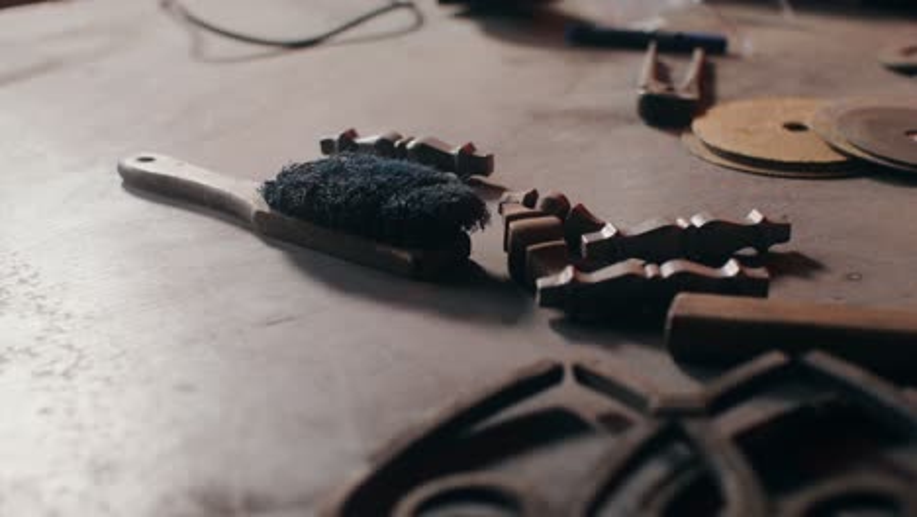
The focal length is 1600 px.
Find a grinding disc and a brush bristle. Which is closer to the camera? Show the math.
Grinding disc: at (751, 167), depth ≈ 113.7 cm
Brush bristle: at (379, 198), depth ≈ 98.4 cm
Depths: 98.4 < 113.7
Answer: brush bristle
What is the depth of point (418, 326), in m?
0.936
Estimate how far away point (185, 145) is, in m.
1.213
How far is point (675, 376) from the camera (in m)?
0.884
